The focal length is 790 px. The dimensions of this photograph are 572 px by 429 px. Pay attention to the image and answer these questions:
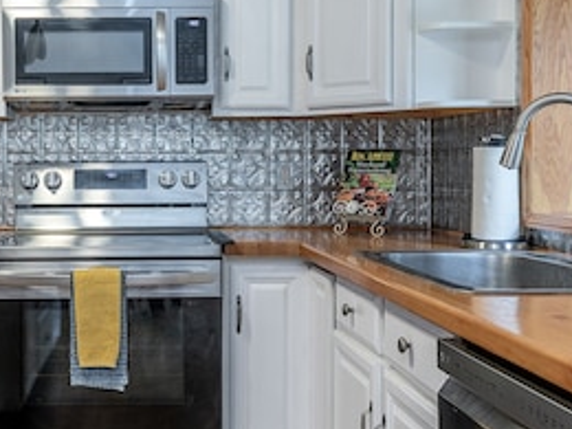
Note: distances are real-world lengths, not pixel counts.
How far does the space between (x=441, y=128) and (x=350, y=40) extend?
2.04 ft

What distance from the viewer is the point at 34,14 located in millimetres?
2571

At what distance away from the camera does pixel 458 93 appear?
8.81ft

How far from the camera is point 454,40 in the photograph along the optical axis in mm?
2665

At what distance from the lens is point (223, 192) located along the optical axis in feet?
10.2

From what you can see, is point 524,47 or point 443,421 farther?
point 524,47

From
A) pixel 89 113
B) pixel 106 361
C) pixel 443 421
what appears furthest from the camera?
pixel 89 113

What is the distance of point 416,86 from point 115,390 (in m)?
1.35

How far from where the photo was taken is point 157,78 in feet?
8.75

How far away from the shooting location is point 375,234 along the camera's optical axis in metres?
2.90

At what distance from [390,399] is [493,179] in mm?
804

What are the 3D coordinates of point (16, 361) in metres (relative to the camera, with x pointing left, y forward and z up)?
(0.84, 2.39, -0.46)

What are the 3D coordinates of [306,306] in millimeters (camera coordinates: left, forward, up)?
(-56, 2653, -298)

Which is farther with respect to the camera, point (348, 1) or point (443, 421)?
point (348, 1)

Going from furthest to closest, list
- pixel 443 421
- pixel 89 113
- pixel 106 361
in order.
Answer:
pixel 89 113, pixel 106 361, pixel 443 421

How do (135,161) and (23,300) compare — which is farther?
(135,161)

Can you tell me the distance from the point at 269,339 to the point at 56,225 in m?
0.92

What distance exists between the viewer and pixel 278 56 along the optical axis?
283 centimetres

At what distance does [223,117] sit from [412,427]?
4.84ft

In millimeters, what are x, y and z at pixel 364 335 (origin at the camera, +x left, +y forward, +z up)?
(-190, 2135, -309)

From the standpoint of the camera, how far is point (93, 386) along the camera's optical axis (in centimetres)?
240

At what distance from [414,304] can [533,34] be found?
123 cm

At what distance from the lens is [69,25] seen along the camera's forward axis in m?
2.61
